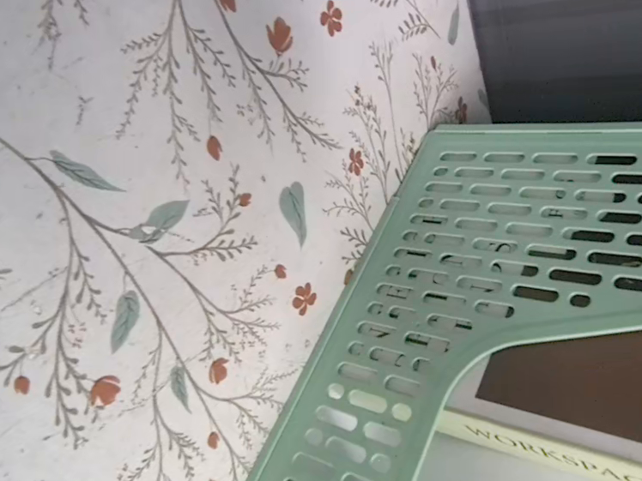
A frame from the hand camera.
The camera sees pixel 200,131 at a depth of 265 mm.
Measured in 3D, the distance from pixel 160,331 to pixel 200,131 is 82 mm.
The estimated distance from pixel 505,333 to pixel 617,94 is 253 mm.
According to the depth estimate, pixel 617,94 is 418 mm from the camera.
